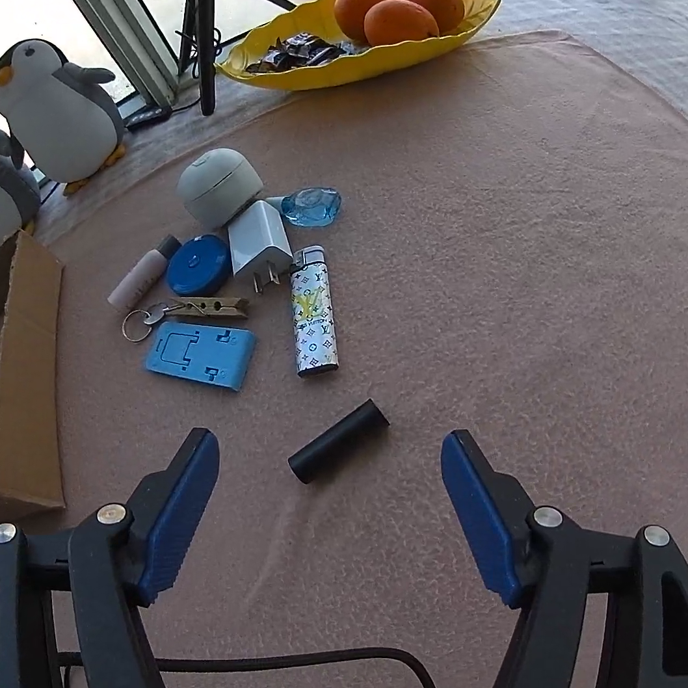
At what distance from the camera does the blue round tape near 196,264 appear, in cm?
26.5cm
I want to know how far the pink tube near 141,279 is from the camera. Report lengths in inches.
10.9in
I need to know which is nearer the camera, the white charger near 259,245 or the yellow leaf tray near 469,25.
the white charger
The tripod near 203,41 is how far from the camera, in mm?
329mm
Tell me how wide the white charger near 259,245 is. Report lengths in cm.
3.7cm
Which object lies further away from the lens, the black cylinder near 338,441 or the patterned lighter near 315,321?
the patterned lighter
